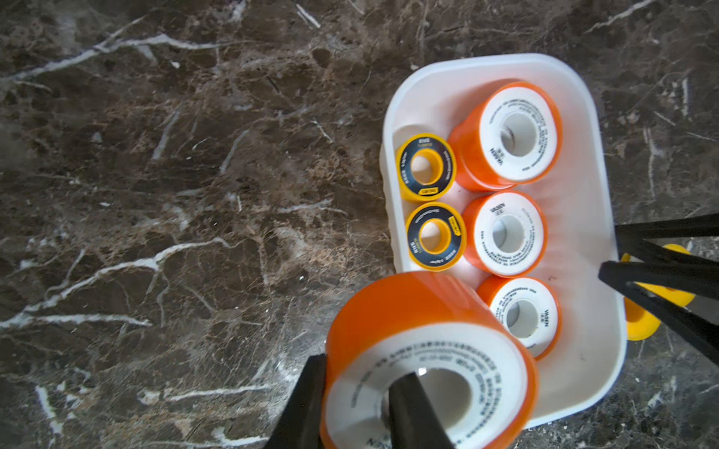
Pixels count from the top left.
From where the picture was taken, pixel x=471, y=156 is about 0.199 m away.
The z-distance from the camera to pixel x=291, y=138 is 0.222 m.
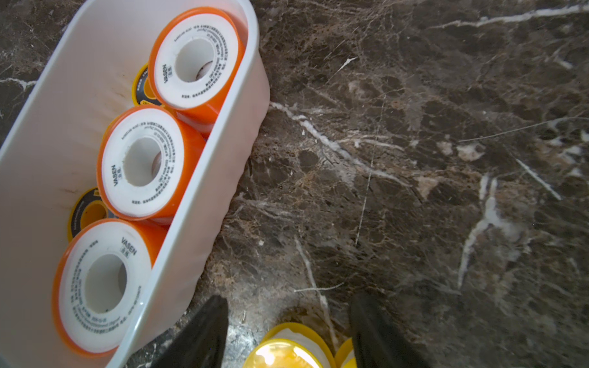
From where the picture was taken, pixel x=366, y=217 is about 0.156 m away.
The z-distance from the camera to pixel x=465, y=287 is 0.138 m.
